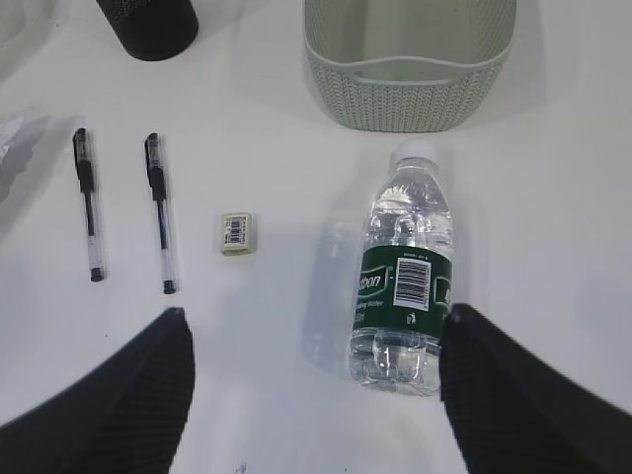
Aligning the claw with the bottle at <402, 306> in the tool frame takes 55 millimetres right and 94 millimetres down.
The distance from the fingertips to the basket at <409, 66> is 245 millimetres.
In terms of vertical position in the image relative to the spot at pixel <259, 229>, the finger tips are further down.
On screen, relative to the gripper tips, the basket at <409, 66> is higher.
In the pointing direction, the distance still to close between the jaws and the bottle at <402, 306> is 140 millimetres.
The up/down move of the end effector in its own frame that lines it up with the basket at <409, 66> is 31 millimetres up.
